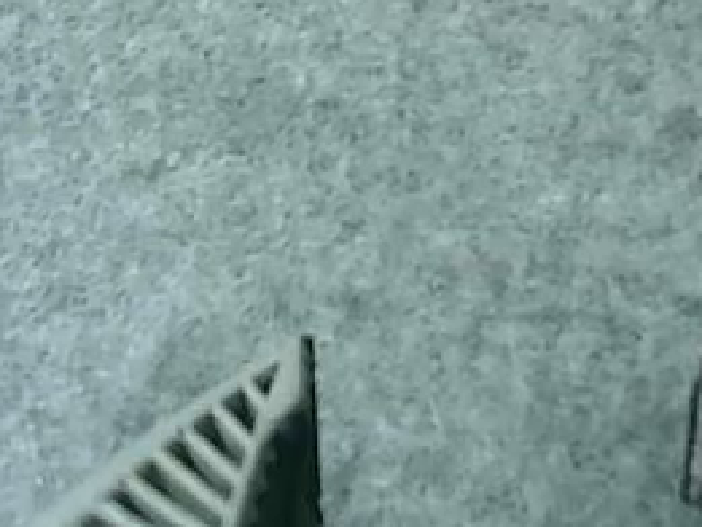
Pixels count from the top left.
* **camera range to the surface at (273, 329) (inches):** 6.8
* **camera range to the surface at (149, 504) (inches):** 4.0
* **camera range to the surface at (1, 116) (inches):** 7.8
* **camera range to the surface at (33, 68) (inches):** 7.8
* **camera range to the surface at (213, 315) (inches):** 6.9
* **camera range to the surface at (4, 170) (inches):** 7.6
